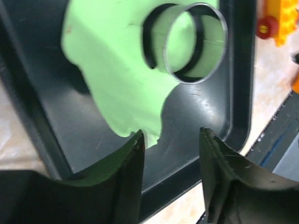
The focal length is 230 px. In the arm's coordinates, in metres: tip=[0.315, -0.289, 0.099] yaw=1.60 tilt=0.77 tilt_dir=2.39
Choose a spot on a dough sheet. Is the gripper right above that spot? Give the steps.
Dough sheet: at (107, 57)
Where the gripper would land: (126, 100)
Error right in the image ≈ -0.015 m
Error up in the image ≈ 0.041 m
Image right, in the arm's axes = (cos(yaw), sin(yaw)) = (cos(1.60), sin(1.60)) = (-0.029, 1.000)
Image up, in the arm's axes = (-sin(yaw), cos(yaw)) = (-1.000, -0.029)
Move = error right × image right + error up × image up = -0.015 × (-0.029, 1.000) + 0.041 × (-1.000, -0.029) = (-0.041, -0.016) m
Goal = tip + move = (0.315, -0.289) + (-0.041, -0.016) = (0.274, -0.305) m
Distance to move = √((-0.041)² + (-0.016)²) = 0.044 m
Lined up (within 0.02 m)? 0.044 ≥ 0.02, so no
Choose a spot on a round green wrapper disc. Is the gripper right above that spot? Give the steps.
Round green wrapper disc: at (181, 44)
Where the gripper would land: (126, 100)
Error right in the image ≈ 0.061 m
Error up in the image ≈ 0.048 m
Image right, in the arm's axes = (cos(yaw), sin(yaw)) = (cos(1.60), sin(1.60)) = (-0.029, 1.000)
Image up, in the arm's axes = (-sin(yaw), cos(yaw)) = (-1.000, -0.029)
Move = error right × image right + error up × image up = 0.061 × (-0.029, 1.000) + 0.048 × (-1.000, -0.029) = (-0.050, 0.060) m
Goal = tip + move = (0.315, -0.289) + (-0.050, 0.060) = (0.265, -0.229) m
Distance to move = √((-0.050)² + 0.060²) = 0.078 m
Lined up (within 0.02 m)? 0.078 ≥ 0.02, so no
